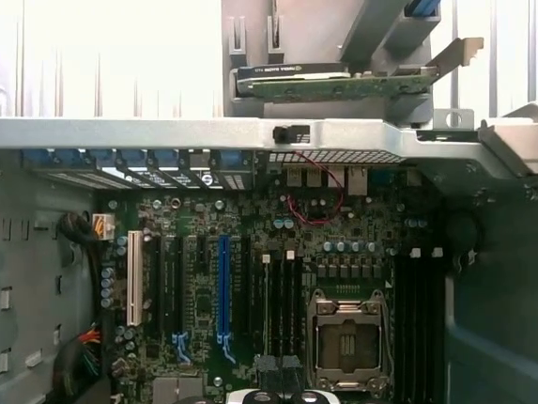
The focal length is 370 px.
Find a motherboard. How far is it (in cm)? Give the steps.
Pixel: (227, 286)
Opposite edges: (104, 309), (395, 278)
Size in the image = √((395 − 104)² + (309 − 278)²) = 293 px
Real size ≈ 27.5 cm
Distance = focal length × real size / size in the image = 370 × 27.5 / 293 = 34.7 cm
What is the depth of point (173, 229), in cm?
34.9
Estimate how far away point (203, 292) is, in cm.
34.8
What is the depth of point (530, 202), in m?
0.238
